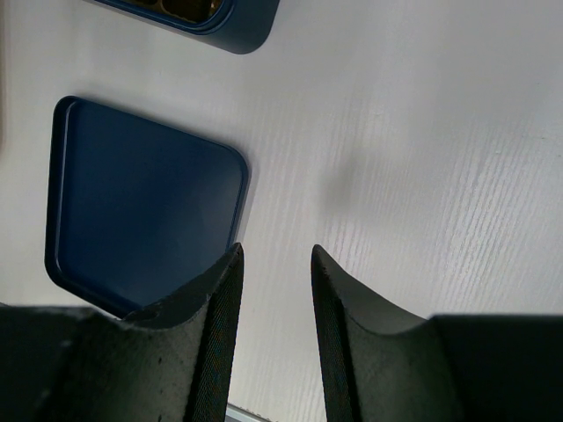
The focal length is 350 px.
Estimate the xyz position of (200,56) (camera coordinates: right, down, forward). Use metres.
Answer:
(-0.060, -0.112, 0.249)

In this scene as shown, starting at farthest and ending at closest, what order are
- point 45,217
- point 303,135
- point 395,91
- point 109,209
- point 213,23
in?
1. point 45,217
2. point 109,209
3. point 303,135
4. point 395,91
5. point 213,23

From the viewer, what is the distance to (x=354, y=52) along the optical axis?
0.704 feet

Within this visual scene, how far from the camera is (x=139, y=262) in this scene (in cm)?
30.8

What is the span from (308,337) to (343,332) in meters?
0.211

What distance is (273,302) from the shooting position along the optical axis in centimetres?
27.2

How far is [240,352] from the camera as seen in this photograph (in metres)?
0.292

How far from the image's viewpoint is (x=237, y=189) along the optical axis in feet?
0.852

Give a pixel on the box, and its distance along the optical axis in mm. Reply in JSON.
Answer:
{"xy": [239, 32], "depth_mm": 202}

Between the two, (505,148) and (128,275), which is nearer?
(505,148)

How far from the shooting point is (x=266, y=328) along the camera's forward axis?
0.278m

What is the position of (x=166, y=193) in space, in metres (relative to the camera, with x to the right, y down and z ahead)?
(-0.095, -0.014, 0.282)

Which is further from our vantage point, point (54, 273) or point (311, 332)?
point (54, 273)

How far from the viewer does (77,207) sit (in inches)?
12.53

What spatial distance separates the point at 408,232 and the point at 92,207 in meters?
0.271

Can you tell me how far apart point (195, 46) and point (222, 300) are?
218mm

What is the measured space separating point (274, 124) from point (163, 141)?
0.310 ft

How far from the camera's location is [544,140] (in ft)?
0.630
